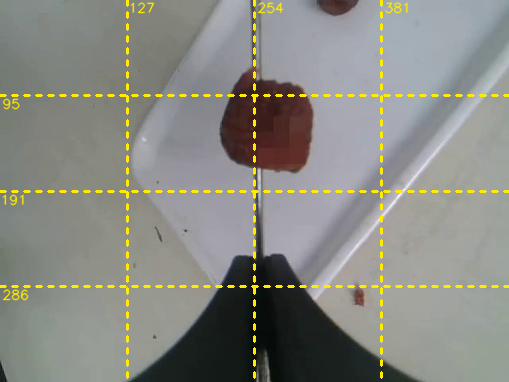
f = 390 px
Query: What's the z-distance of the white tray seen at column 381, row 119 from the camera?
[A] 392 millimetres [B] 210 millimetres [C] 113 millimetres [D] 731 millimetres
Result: B
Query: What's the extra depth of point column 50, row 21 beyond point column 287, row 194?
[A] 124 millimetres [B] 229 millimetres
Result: B
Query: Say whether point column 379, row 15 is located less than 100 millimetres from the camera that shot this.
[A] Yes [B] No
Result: B
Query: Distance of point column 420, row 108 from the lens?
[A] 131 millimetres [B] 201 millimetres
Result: B
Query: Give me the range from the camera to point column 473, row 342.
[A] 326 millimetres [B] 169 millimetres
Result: B
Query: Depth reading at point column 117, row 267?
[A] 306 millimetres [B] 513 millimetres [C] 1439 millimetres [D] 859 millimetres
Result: A
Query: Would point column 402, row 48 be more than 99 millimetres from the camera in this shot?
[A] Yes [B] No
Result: A
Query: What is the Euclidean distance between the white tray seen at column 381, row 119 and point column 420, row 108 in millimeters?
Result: 19 millimetres
